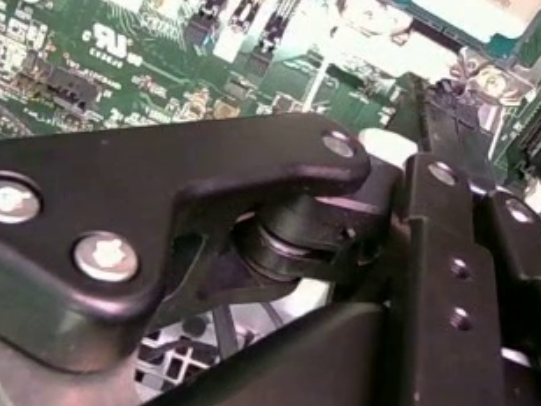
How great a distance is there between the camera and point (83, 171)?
3.33 inches

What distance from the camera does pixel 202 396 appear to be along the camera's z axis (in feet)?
0.23

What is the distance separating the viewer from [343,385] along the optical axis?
0.08m

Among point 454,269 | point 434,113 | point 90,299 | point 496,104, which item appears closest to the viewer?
point 90,299

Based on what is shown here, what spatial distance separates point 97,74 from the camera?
24.7 centimetres

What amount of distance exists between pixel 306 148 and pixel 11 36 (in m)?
0.17

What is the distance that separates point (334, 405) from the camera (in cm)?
7.3

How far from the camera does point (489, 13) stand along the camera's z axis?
0.667 feet

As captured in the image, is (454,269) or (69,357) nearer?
(69,357)

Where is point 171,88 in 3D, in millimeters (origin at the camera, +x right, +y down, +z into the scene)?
(-33, -39, 246)

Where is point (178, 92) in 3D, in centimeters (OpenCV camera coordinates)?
(-3.1, -3.8, 24.6)

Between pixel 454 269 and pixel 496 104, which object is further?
pixel 496 104

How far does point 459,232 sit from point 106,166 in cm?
5.3

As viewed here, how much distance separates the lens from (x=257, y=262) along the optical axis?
0.366ft

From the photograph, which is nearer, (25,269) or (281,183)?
(25,269)

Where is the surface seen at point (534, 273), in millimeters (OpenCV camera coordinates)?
(41, 11, 104)

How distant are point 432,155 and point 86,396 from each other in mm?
80

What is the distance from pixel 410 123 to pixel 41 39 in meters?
0.15

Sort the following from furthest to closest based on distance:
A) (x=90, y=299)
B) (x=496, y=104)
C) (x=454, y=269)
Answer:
1. (x=496, y=104)
2. (x=454, y=269)
3. (x=90, y=299)

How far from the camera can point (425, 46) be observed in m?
0.21

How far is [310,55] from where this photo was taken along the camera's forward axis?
230 mm

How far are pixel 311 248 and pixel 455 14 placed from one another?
0.12 m

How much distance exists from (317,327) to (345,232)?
3.3 centimetres
